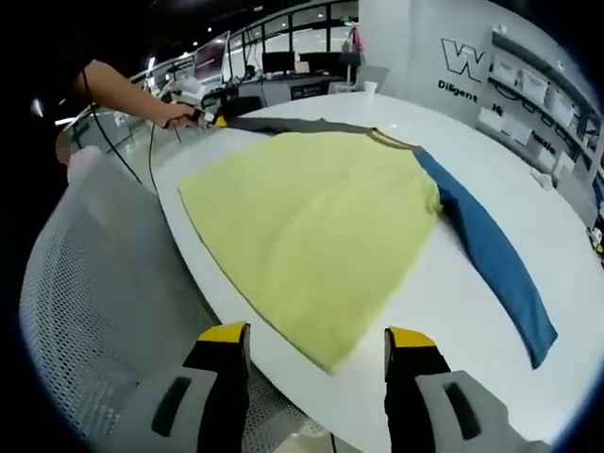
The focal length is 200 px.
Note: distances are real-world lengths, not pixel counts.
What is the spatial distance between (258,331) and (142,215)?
0.782 feet

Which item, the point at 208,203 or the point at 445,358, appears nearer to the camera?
the point at 445,358

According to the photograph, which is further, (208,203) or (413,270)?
(208,203)

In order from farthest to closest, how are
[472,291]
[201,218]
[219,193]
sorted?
[219,193]
[201,218]
[472,291]

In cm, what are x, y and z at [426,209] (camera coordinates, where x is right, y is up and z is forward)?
(15.4, 3.6, 24.2)

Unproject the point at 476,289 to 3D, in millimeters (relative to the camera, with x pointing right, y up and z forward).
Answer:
(182, -60, 163)

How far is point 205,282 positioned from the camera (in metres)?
0.181

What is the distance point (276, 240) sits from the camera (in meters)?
0.214

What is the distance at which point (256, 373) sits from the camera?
0.132m

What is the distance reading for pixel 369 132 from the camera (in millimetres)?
415

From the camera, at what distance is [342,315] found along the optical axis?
159 mm

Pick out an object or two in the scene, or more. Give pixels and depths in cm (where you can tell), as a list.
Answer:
- blue sleeve [494,260]
- yellow garment [312,223]: 22.9 cm

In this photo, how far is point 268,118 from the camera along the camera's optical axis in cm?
52.2

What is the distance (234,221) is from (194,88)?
17.15 inches

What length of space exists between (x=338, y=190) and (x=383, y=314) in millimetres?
174

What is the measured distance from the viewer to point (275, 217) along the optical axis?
23.7 cm

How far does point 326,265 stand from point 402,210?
0.129 metres

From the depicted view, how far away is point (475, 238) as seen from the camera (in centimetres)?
20.4
